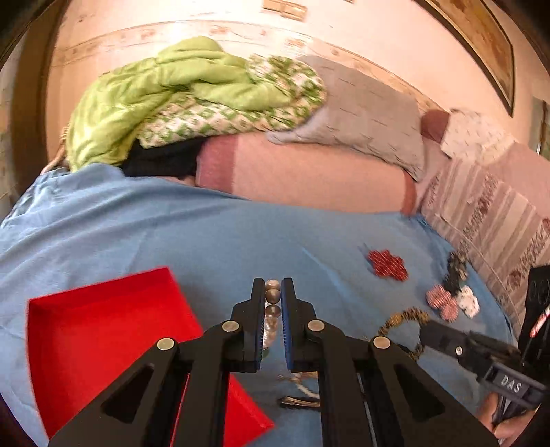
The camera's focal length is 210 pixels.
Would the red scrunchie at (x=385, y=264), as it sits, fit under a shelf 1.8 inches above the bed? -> Yes
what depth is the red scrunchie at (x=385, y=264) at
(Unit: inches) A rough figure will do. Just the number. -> 16
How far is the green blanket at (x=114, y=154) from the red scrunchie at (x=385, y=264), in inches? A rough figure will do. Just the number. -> 29
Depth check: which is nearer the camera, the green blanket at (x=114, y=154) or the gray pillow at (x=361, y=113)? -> green blanket
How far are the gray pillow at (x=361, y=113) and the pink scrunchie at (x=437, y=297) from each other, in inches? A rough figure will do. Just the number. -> 23
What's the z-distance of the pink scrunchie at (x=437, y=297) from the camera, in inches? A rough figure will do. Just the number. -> 13
